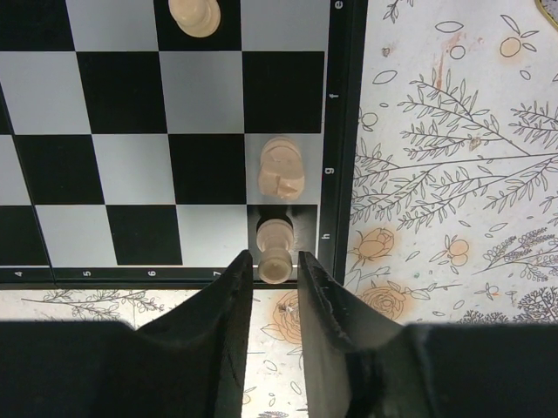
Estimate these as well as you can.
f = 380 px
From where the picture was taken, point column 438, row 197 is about 19 cm away.
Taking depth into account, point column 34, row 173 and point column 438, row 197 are 19 cm apart.
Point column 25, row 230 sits 17 cm from the camera.
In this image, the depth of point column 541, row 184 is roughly 18 cm.
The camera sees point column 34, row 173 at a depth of 16 cm.
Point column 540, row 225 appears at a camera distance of 19 cm.
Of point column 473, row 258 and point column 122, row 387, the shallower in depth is point column 122, row 387.
